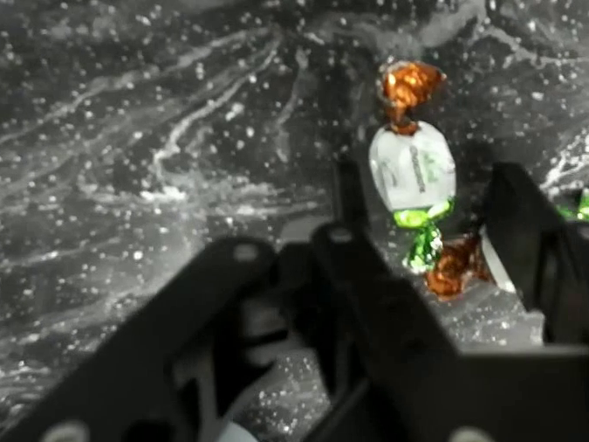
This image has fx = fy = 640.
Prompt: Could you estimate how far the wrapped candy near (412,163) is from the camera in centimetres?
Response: 16.4 cm

